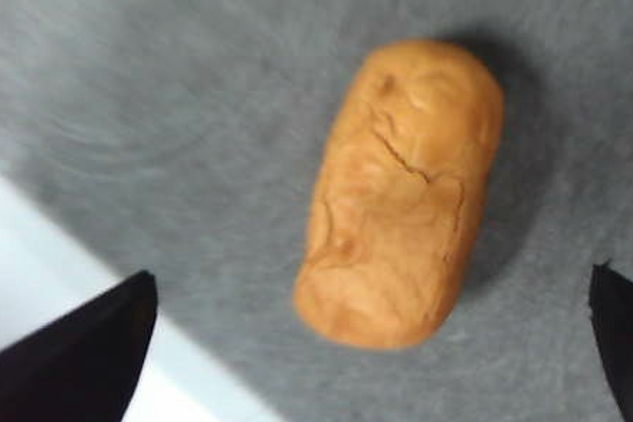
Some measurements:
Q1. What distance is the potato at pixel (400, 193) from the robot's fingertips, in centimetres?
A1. 5.1 centimetres.

